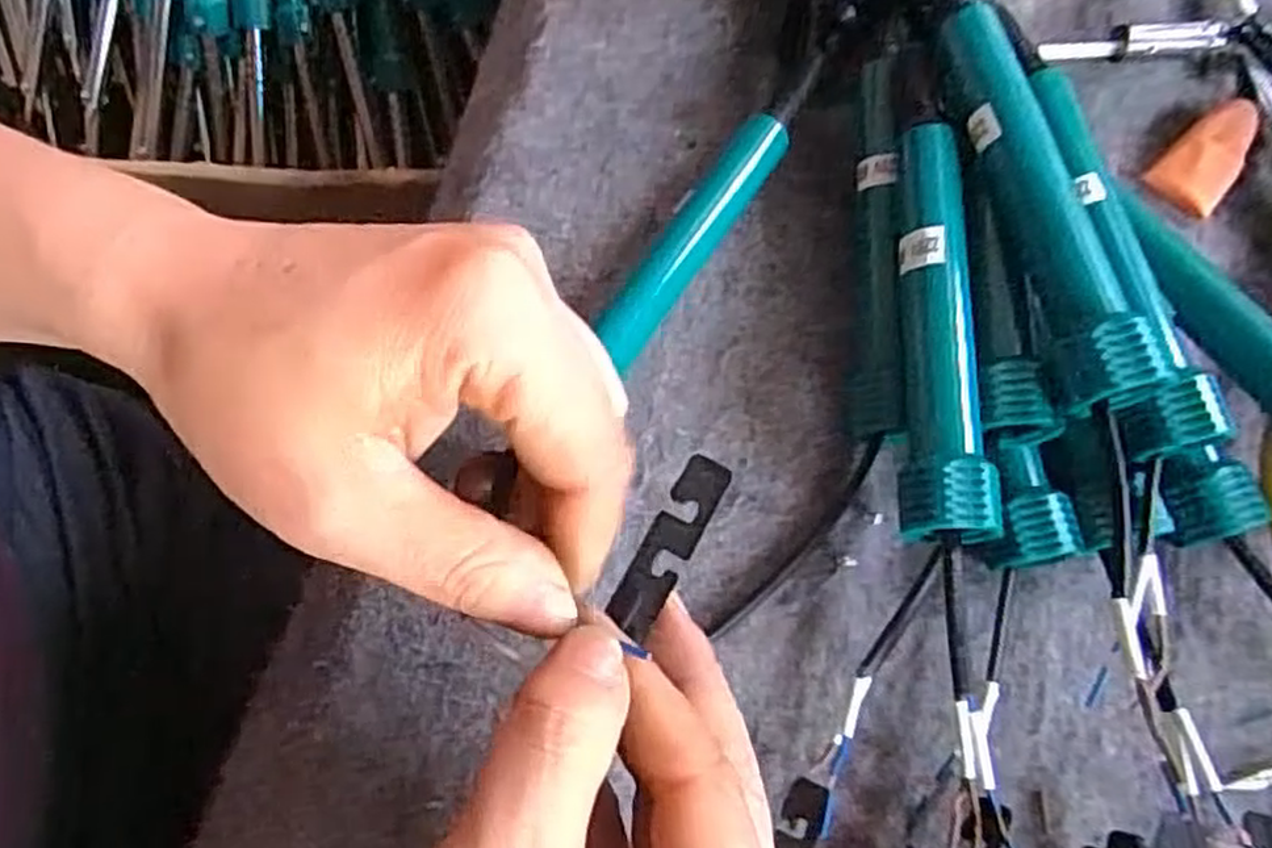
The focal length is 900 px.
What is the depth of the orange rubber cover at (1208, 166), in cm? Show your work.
Endpoints: (1253, 103), (1166, 205)
Actual size ≈ 4.4 cm
Size in pixels = √((1253 − 1166)² + (205 − 103)²) = 134 px
Distance from the camera = focal length × actual size / size in pixels = 900 × 4.4 / 134 = 29.6 cm
